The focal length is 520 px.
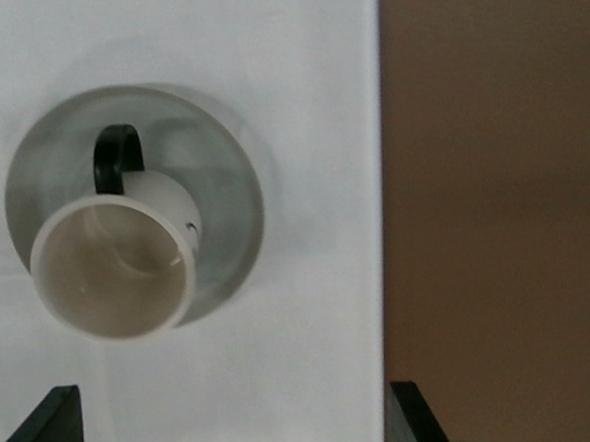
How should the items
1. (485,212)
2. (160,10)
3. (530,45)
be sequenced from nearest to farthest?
1. (160,10)
2. (530,45)
3. (485,212)

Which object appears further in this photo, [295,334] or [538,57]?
[295,334]

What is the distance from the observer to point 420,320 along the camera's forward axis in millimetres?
419

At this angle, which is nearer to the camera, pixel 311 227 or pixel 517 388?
pixel 311 227

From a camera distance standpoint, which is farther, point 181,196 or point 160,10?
point 181,196

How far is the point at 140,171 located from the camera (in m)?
0.34

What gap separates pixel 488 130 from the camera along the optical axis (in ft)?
1.21

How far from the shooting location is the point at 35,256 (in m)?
0.30

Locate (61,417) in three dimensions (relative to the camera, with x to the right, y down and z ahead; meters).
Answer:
(-0.060, 0.051, 0.133)

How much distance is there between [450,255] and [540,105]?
124 mm

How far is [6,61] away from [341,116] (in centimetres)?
22.9

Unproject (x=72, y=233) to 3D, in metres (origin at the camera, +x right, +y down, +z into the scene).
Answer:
(-0.145, 0.008, 0.331)

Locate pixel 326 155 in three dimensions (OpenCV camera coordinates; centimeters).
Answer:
(2.2, -4.6, 36.8)

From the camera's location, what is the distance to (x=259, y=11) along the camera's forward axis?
1.095 feet

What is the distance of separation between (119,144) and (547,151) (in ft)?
0.96

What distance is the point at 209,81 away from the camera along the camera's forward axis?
347 millimetres

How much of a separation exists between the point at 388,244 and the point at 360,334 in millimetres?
79

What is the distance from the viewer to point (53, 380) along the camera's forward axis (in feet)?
1.38

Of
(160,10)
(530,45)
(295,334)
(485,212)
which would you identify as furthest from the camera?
(295,334)

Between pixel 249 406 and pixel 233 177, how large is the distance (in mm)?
199

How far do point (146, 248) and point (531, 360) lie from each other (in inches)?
12.63

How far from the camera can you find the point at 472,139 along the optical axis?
371 mm

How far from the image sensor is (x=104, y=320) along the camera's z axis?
34.4 cm
